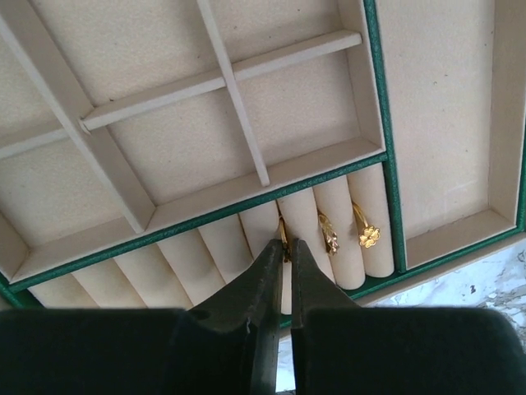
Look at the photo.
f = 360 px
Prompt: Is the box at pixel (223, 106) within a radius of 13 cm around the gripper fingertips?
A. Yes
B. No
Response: A

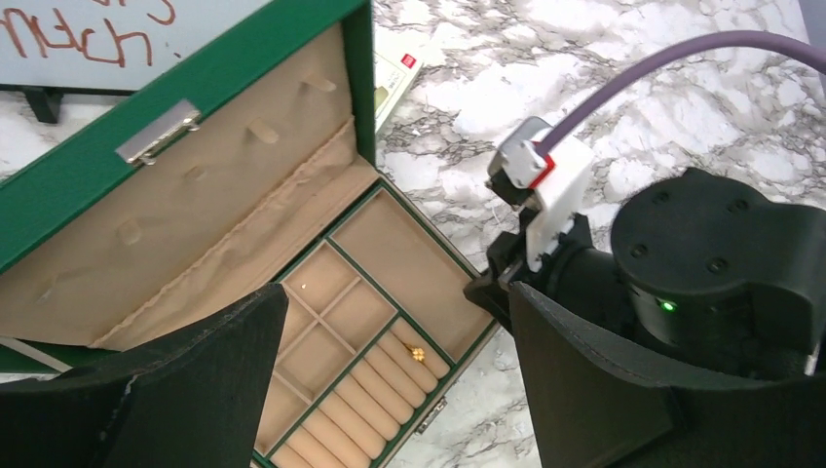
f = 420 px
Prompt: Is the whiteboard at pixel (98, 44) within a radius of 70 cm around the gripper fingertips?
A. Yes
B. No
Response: A

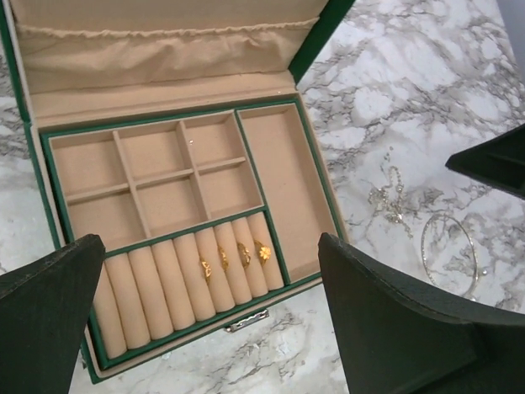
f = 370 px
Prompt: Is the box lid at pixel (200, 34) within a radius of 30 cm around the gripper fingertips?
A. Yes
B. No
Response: A

